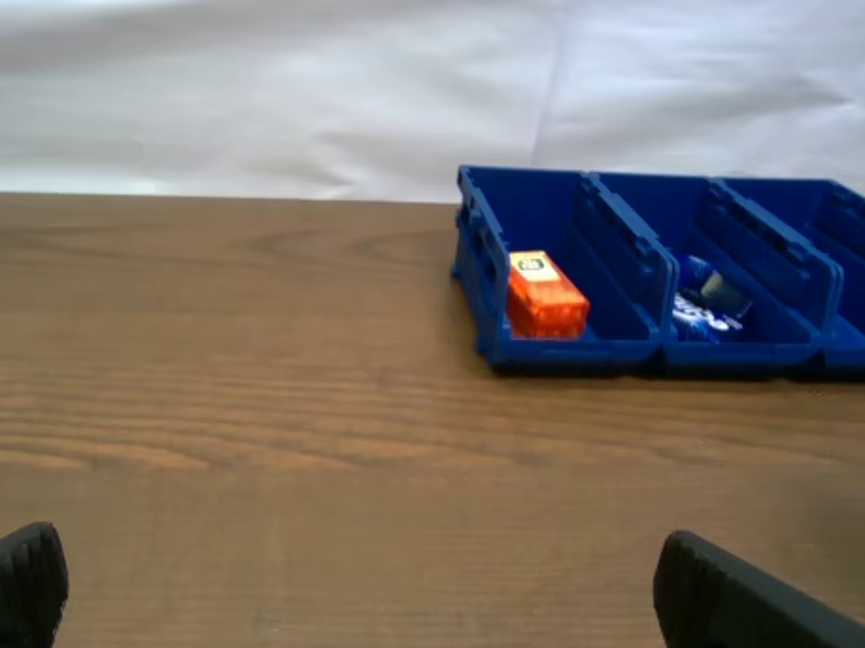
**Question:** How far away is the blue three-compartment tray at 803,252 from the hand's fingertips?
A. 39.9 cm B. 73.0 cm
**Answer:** A

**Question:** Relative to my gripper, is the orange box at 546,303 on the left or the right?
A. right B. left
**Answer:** A

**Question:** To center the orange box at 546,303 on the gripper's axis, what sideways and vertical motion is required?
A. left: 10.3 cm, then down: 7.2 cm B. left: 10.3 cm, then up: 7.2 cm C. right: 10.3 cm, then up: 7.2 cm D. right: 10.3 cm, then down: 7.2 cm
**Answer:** D

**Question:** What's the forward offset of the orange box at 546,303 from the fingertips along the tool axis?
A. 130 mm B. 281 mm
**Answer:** B

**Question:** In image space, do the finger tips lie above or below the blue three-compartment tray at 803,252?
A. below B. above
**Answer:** A

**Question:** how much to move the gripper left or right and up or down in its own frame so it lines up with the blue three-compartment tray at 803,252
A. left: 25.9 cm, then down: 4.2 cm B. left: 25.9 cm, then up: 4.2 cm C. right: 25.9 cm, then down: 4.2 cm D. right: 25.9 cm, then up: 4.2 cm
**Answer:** C

